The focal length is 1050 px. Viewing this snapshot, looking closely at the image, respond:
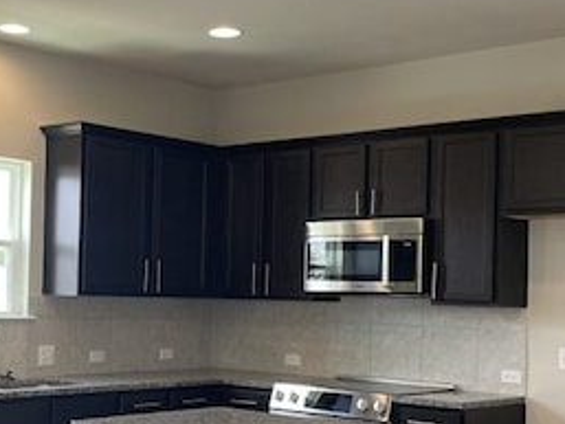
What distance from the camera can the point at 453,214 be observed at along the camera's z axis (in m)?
5.80

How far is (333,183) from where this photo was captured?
248 inches

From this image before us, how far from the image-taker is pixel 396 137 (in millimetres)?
6049

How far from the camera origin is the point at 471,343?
19.8 ft

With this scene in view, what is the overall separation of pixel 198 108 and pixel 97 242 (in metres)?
1.63

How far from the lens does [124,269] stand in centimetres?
611

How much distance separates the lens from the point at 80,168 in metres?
5.90

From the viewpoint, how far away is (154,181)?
6343 mm

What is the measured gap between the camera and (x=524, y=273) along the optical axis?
5.84m

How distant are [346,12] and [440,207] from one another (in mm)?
1224

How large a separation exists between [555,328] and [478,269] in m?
0.53

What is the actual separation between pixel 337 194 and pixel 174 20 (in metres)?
1.47

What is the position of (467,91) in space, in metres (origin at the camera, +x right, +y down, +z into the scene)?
(1.04, -0.68, 6.20)

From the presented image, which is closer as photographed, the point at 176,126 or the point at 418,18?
the point at 418,18

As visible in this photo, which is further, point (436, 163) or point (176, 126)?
point (176, 126)

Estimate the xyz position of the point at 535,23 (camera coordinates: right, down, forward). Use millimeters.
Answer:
(1262, -946, 5560)

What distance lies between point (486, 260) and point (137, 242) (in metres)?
2.01

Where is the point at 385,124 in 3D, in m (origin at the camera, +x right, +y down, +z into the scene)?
(0.61, -0.53, 6.51)

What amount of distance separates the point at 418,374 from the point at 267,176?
1.53 m

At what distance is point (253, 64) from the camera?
6.54 m
